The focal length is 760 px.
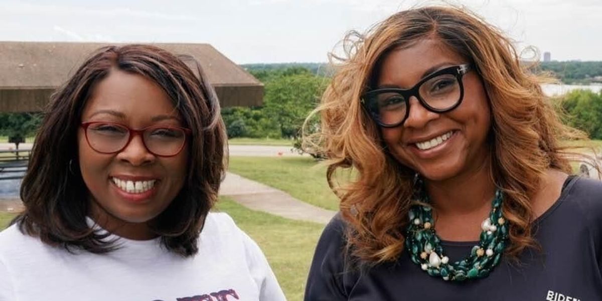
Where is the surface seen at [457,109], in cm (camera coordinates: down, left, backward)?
(-12, -45, -219)

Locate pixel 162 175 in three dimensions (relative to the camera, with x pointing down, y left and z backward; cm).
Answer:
(7, 39, -215)

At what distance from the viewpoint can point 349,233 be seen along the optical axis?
2414 mm

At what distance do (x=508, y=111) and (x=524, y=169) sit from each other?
0.18 metres

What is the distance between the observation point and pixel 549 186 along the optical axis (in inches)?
90.0

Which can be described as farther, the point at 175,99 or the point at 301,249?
the point at 301,249

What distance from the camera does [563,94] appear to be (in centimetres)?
255

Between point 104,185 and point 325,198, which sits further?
point 325,198

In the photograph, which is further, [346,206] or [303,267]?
[303,267]

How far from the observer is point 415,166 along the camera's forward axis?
230 centimetres

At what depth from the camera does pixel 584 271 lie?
6.82ft

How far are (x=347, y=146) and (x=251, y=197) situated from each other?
13.6 meters

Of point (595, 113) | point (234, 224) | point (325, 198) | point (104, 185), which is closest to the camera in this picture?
point (104, 185)

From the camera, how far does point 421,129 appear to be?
7.28ft

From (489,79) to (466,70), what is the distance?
0.07 meters

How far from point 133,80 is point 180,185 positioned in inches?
13.8

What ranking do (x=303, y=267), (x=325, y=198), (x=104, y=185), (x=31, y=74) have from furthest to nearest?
(x=325, y=198), (x=31, y=74), (x=303, y=267), (x=104, y=185)

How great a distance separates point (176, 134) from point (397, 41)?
27.2 inches

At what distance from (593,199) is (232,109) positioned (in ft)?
129

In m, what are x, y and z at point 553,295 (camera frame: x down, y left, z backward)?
(0.39, -0.68, -2.07)

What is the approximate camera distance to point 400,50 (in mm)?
2225

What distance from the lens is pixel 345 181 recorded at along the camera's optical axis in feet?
8.39

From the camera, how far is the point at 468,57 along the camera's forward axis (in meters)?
2.23
